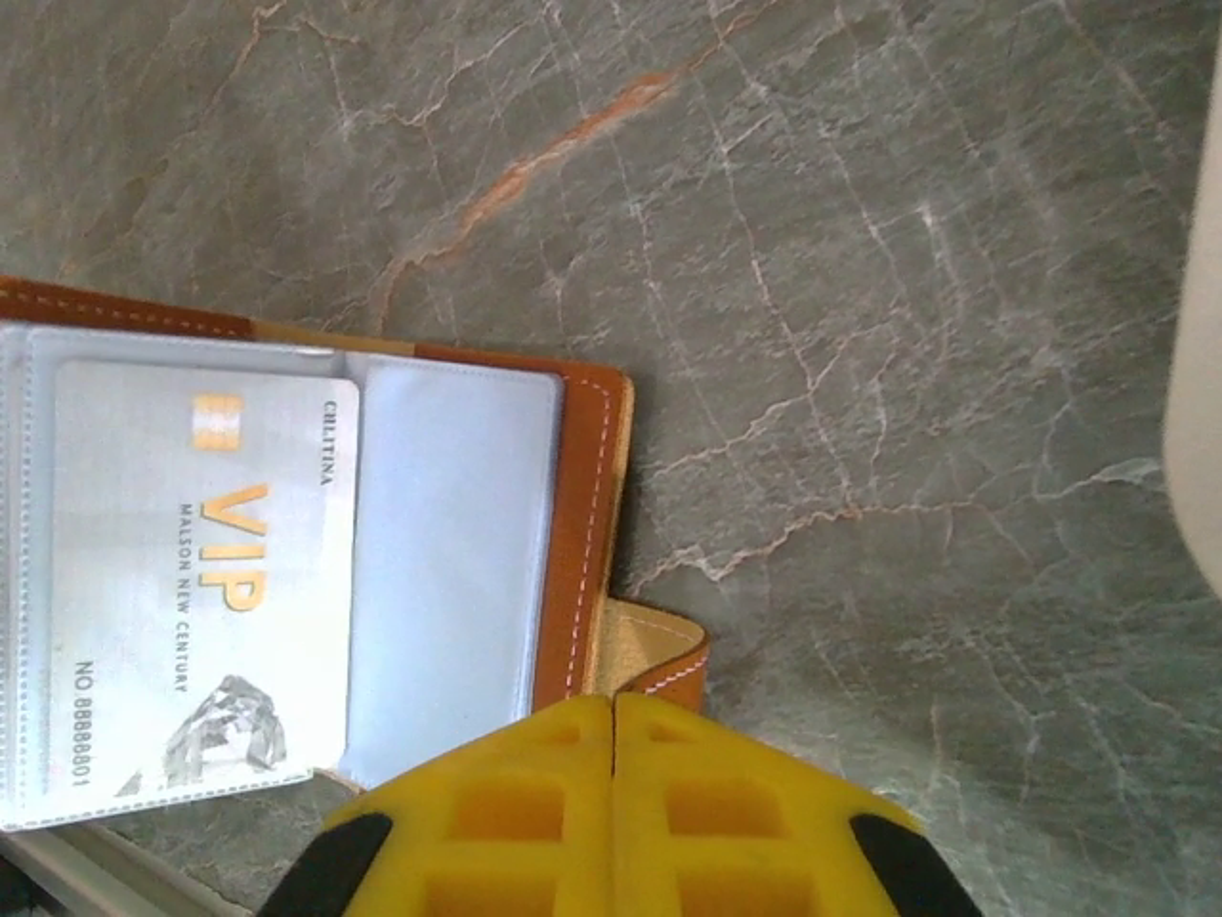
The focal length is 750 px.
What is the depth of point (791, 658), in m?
0.12
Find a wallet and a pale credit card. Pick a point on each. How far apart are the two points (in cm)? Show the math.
Wallet: pixel (489, 457), depth ≈ 13.7 cm
Pale credit card: pixel (205, 482), depth ≈ 12.9 cm
Gap across the image ≈ 4.8 cm
Depth gap = 13.7 - 12.9 = 0.8 cm
Straight-line distance = sqrt(gap across the image^2 + depth gap^2) = sqrt(4.8^2 + 0.8^2) = 4.9 cm
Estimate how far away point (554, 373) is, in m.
0.14
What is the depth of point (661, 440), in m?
0.13
